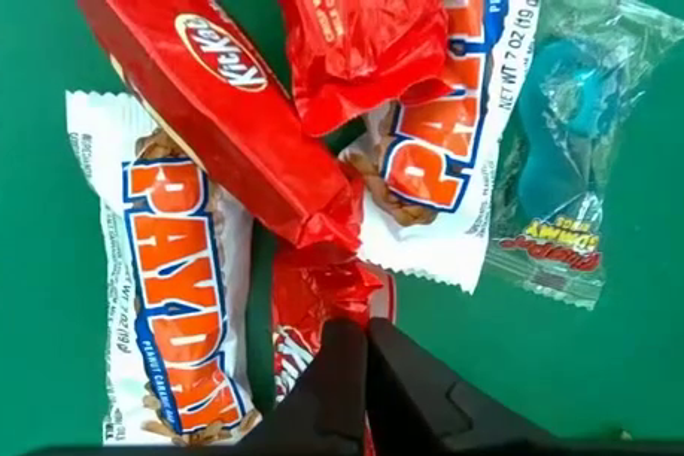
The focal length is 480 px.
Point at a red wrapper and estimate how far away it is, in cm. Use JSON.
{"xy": [364, 43], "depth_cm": 8.9}
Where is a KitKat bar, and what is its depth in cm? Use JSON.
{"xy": [188, 61], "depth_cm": 9.0}
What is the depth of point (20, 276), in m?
0.124
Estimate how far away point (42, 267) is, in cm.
12.4
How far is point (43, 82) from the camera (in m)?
0.112
